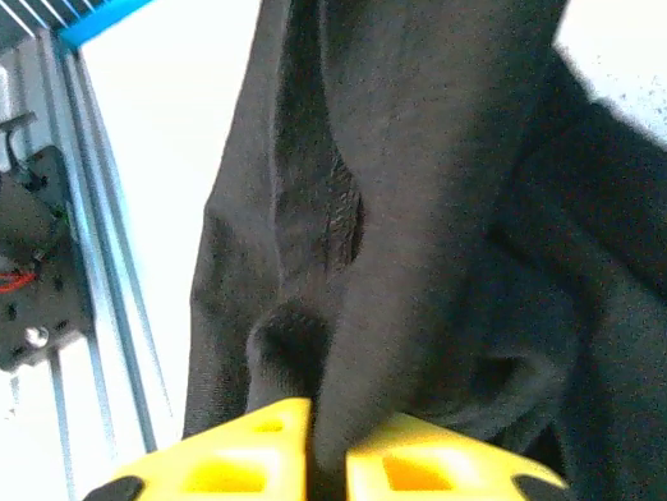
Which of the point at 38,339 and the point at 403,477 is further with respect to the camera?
the point at 38,339

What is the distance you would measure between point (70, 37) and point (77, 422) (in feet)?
1.45

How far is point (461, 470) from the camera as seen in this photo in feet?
0.22

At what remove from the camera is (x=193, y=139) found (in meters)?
0.39

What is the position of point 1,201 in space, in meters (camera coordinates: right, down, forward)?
(-0.221, -0.033, 0.323)

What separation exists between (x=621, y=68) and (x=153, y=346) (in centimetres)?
33.3

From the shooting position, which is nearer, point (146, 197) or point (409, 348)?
point (409, 348)

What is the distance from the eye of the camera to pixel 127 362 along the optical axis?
31.1 cm

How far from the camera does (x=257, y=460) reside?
2.80 inches

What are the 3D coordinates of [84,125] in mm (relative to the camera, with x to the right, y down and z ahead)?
(-225, -113, 441)

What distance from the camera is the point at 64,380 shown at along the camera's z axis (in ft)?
1.04

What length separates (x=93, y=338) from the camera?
325 mm

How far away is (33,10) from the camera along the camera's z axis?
53.5 centimetres

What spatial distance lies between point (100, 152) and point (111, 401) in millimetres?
220

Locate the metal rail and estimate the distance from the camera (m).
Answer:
[99, 246], 0.365 m

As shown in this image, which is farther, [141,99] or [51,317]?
[141,99]

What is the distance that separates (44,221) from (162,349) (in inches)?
5.66

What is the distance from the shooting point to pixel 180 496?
0.06 meters
